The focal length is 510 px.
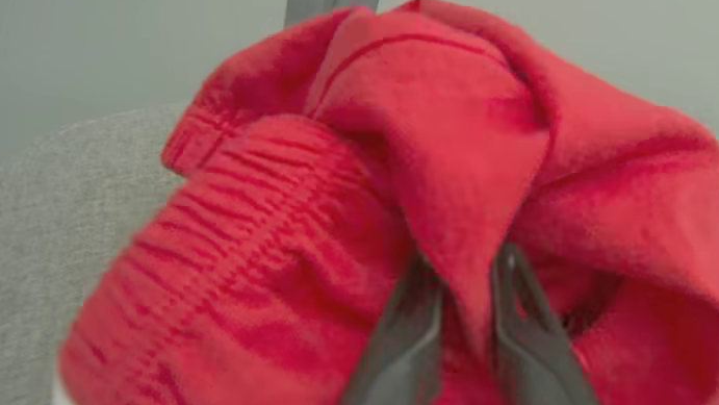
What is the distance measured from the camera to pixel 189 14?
1.481 ft

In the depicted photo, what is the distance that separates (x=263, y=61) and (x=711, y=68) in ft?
2.328

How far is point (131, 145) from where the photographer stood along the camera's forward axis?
20.2 cm

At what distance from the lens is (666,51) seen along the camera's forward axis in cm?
58.1

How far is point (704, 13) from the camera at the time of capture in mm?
549

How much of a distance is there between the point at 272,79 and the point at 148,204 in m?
0.068

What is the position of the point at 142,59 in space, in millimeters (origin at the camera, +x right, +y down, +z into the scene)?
(-183, -121, 472)

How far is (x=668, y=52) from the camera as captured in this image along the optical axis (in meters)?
0.582

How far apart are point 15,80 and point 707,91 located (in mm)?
792

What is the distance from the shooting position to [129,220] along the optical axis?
0.557ft

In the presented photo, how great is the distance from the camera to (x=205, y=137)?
0.134 m

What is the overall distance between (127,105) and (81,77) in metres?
0.042

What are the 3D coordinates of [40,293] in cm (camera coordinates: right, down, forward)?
(-8.6, 2.5, 15.3)

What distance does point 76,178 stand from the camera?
0.188 metres

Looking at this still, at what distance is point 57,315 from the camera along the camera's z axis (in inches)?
5.78

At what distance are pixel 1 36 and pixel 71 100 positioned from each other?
7.0cm

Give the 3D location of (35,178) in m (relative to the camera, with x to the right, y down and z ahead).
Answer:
(-0.110, -0.008, 0.194)

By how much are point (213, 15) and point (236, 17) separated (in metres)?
0.018
